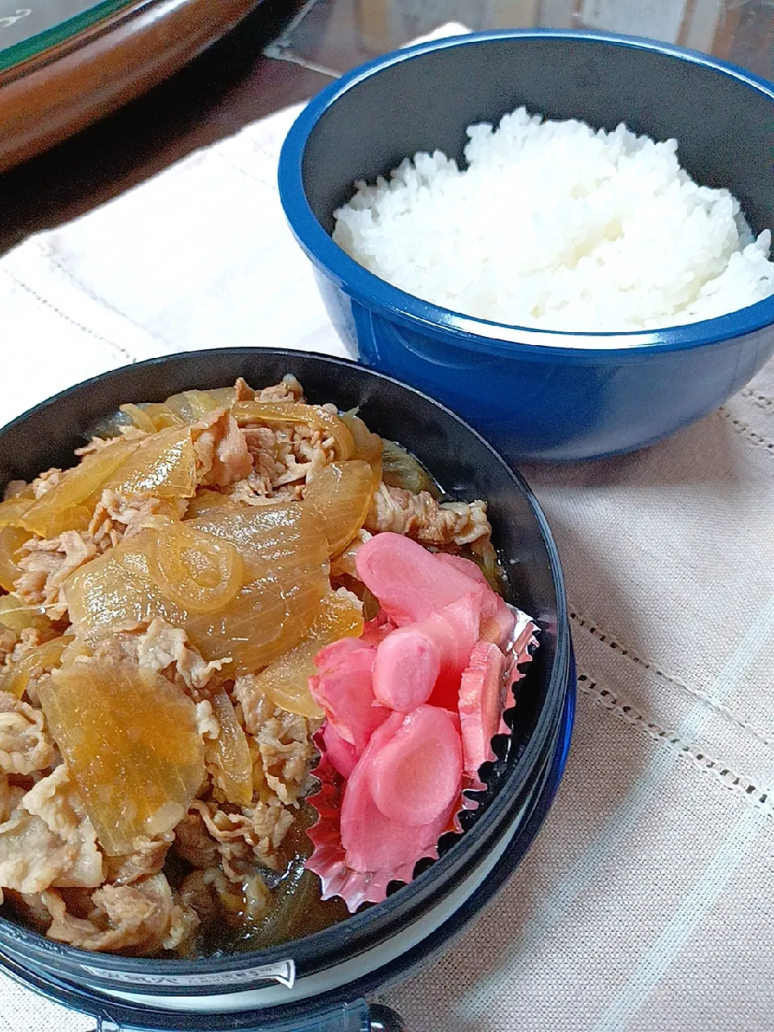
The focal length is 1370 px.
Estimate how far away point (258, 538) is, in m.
0.297
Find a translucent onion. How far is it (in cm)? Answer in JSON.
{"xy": [247, 615], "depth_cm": 28.8}
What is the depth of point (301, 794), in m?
0.283
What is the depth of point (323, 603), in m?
0.295
